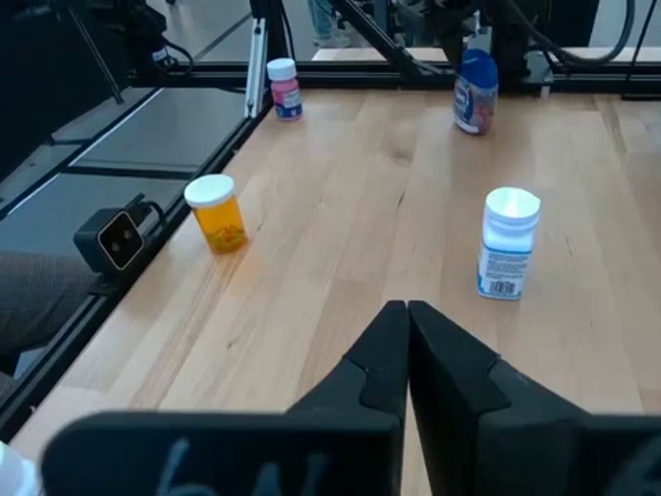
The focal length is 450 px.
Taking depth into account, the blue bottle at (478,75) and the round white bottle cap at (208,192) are 352mm apart.
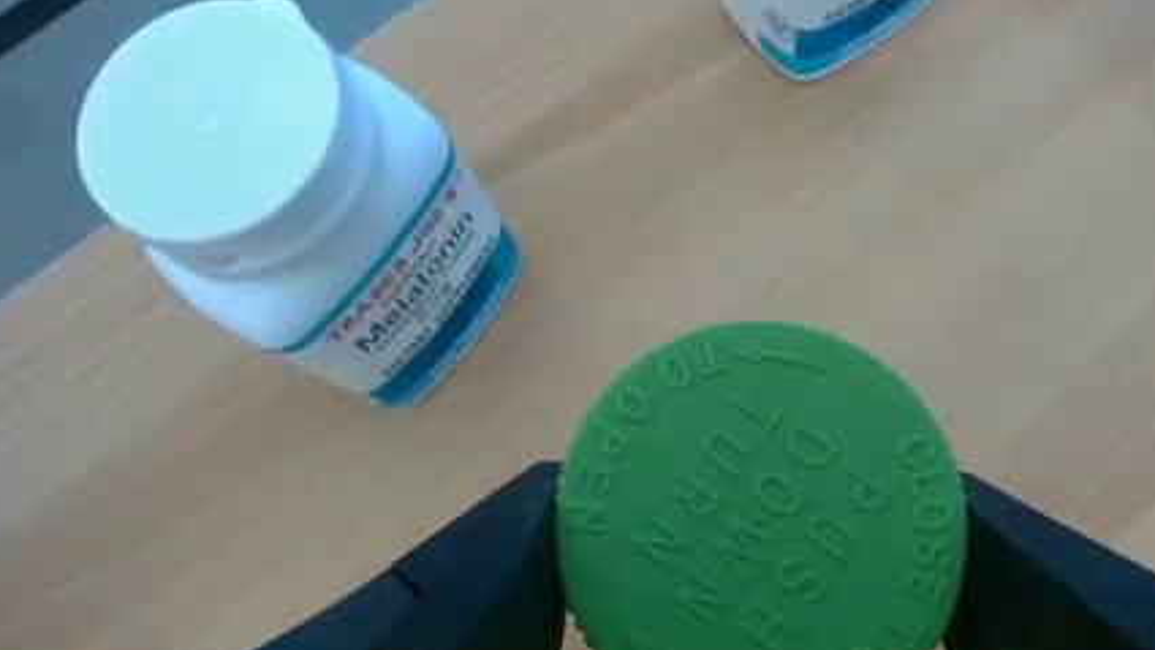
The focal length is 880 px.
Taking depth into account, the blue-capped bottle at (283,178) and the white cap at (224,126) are 11mm apart.
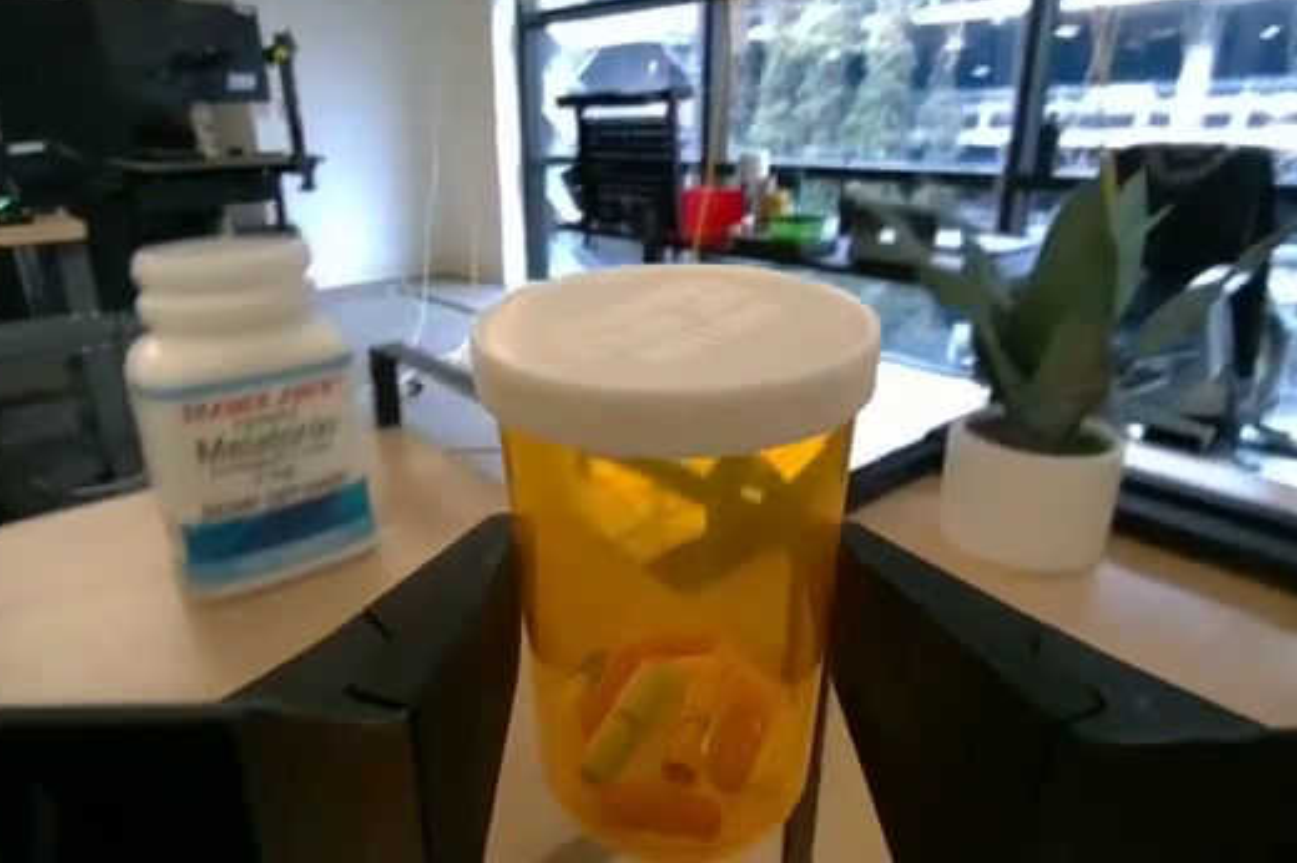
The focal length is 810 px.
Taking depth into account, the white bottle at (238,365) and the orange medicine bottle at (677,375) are 139mm apart.
